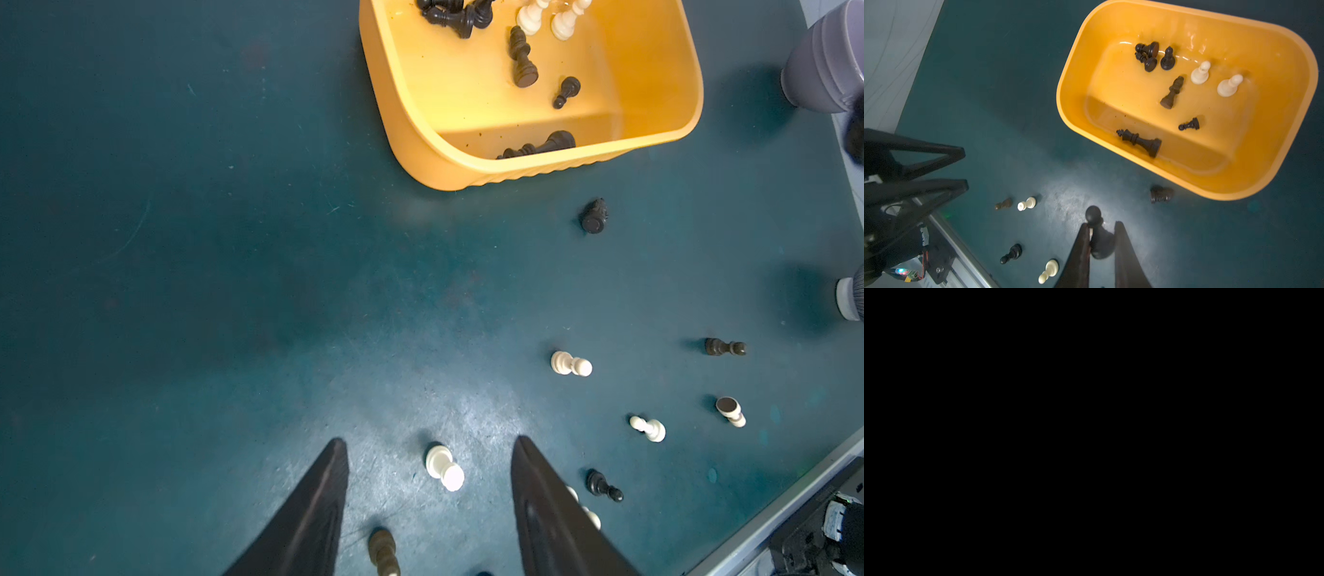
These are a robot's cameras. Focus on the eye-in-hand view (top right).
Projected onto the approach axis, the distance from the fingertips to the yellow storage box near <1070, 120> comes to 13.9cm.
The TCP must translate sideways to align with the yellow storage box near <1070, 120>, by 3.6cm to the left.
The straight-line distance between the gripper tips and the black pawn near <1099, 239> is 0.8cm.
